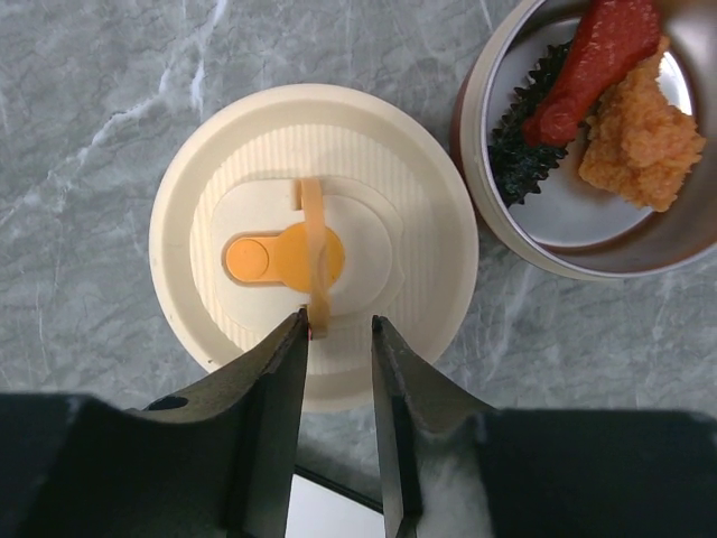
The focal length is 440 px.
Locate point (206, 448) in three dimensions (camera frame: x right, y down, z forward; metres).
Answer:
(-0.018, 0.021, 0.052)

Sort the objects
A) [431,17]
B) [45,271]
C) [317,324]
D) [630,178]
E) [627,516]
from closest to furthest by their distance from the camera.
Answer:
[627,516], [317,324], [630,178], [431,17], [45,271]

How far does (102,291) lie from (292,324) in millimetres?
147

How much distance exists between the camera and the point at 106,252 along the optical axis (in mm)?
221

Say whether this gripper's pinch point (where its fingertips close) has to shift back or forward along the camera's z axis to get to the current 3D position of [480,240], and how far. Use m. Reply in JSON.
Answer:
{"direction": "forward", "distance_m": 0.067}

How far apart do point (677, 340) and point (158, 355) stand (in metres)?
0.271

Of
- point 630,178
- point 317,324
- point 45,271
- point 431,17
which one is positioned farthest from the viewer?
point 45,271

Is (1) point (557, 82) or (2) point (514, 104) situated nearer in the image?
(1) point (557, 82)

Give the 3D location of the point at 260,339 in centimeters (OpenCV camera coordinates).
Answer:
(-3.6, 2.5, 16.3)

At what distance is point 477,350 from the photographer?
0.227m

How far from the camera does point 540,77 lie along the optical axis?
179mm

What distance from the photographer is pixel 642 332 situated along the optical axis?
223 millimetres

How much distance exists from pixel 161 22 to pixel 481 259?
187 mm

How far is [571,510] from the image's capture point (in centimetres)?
2.9

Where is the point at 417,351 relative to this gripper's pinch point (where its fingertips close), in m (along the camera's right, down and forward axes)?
(0.028, 0.011, 0.009)

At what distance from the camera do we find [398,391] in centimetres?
8.4

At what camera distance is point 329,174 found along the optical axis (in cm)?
15.2

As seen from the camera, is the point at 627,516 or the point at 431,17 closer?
the point at 627,516

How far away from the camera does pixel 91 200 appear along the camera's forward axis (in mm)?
216

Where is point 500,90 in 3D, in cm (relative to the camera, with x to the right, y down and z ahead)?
(6.3, -8.0, 19.1)

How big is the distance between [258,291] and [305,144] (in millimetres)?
54

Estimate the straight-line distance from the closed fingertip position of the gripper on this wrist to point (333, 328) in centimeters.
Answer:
1.2

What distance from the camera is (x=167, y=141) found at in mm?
210

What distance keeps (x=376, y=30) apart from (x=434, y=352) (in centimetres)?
14.6

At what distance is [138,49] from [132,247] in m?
0.093

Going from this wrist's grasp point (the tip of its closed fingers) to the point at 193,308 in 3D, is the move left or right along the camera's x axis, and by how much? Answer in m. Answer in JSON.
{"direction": "left", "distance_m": 0.053}

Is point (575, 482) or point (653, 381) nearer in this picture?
point (575, 482)
